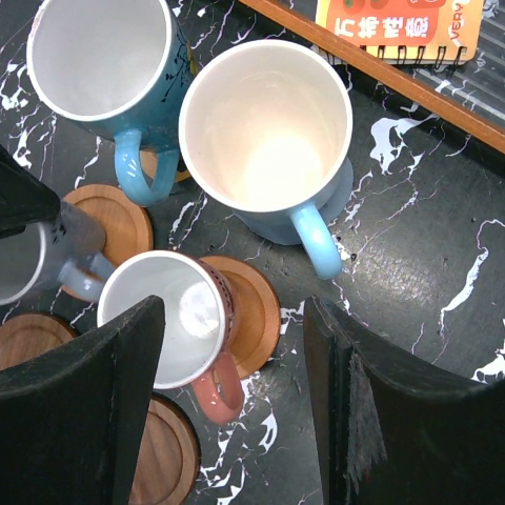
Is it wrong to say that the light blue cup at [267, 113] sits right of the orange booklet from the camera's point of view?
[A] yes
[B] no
A
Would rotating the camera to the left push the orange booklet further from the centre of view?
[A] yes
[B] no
A
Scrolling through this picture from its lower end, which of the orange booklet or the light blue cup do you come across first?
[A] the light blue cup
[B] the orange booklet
A
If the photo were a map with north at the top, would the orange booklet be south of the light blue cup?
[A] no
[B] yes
A
